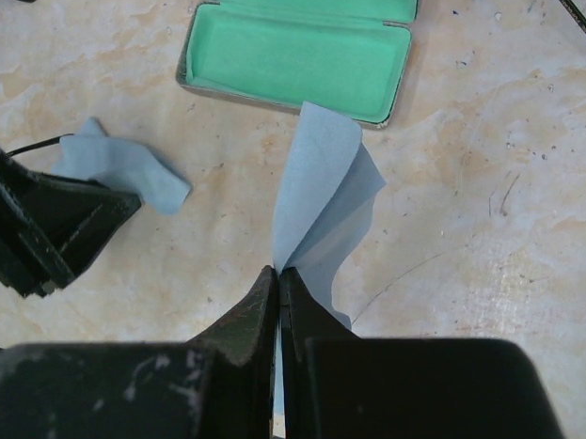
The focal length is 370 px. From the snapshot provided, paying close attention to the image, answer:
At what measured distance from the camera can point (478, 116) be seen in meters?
0.234

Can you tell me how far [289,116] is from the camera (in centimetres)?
26.7

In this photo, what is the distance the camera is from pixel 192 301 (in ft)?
0.923

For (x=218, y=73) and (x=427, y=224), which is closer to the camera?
(x=427, y=224)

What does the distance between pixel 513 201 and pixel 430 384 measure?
0.232 metres

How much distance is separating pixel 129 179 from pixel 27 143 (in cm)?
12.4

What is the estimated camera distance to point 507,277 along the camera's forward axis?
0.740ft

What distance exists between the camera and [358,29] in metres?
0.246

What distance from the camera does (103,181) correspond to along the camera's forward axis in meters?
0.294

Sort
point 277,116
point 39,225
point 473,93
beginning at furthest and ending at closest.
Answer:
point 277,116
point 473,93
point 39,225

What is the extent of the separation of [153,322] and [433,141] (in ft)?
0.809

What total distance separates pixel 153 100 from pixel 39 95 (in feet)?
0.402

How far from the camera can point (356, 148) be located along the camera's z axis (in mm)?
141

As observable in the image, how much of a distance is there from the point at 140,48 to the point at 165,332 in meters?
0.232

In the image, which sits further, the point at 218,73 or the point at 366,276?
the point at 218,73

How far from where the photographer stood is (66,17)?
1.066 ft

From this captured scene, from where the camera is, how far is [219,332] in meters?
0.082

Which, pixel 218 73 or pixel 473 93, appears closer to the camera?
pixel 473 93

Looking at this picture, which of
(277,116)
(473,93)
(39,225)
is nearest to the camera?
(39,225)

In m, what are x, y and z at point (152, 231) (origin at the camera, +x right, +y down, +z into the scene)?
(-0.112, 0.010, 0.293)

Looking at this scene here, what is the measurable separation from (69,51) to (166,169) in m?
0.151

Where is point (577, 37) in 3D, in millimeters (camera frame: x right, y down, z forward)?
(171, -110, 221)

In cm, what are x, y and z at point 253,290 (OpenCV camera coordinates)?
(-1.2, 2.2, 11.5)
